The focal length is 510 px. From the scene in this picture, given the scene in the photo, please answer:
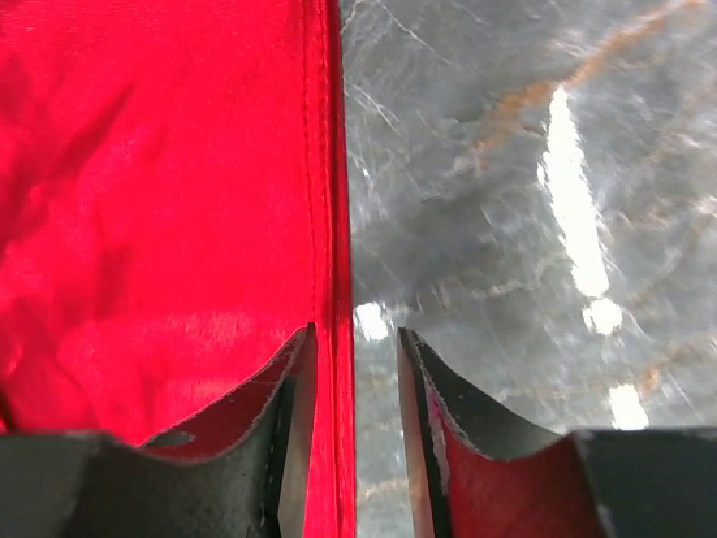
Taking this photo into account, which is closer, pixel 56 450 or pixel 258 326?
pixel 56 450

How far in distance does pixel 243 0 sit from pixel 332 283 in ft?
0.262

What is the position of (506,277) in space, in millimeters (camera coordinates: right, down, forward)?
(42, 2, 142)

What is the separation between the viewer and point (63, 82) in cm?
15.0

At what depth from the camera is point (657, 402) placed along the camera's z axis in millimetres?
149

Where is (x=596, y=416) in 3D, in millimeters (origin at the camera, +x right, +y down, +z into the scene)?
(74, 46, 156)

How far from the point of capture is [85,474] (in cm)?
3.3

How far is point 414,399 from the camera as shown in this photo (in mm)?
105

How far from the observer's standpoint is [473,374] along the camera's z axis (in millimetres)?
160

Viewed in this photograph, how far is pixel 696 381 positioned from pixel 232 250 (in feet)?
0.469

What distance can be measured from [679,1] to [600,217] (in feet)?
0.163

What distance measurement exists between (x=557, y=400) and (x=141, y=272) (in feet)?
0.467

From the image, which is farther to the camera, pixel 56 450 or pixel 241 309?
pixel 241 309

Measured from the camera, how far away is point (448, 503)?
0.222 feet

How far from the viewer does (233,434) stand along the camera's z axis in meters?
0.076

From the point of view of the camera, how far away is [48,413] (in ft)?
0.703

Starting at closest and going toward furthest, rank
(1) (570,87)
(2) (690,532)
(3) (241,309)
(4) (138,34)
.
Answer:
(2) (690,532), (1) (570,87), (4) (138,34), (3) (241,309)

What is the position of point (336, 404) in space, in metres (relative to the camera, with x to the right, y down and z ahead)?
(-0.008, 0.047, 0.176)

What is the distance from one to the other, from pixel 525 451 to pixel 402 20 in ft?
0.326

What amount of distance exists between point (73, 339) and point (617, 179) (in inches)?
7.57

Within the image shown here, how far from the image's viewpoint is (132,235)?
168 mm

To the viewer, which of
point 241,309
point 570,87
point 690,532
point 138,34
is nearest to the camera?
point 690,532
